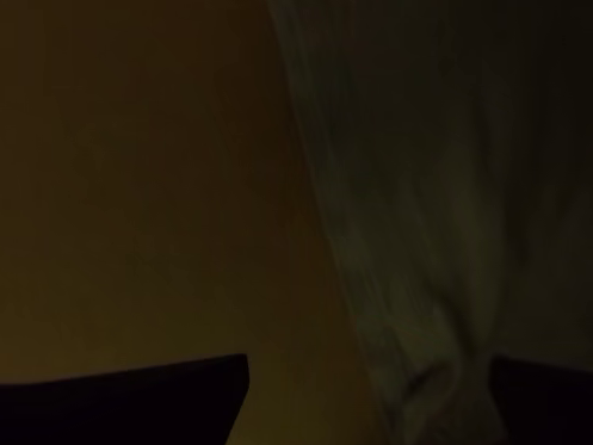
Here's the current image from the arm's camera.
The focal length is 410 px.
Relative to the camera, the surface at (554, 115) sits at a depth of 167 mm.
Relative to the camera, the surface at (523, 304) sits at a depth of 169 mm.
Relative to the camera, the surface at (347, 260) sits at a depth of 183 mm.
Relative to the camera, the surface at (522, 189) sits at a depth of 170 mm.
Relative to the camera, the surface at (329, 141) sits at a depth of 184 mm.
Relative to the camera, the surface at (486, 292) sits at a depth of 172 mm.
